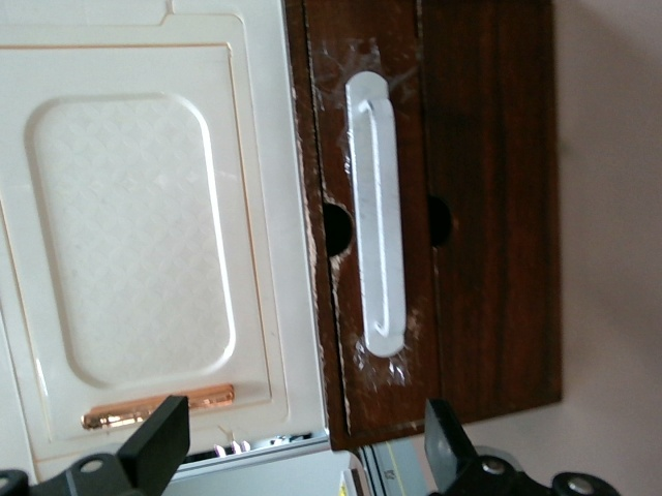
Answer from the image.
Query: The long white bar handle sideways from the fingers: how far?
Result: Right 41 mm
Query: In the wrist image, what vertical offset does the long white bar handle have from the end effector's pointing axis?
Result: Up 60 mm
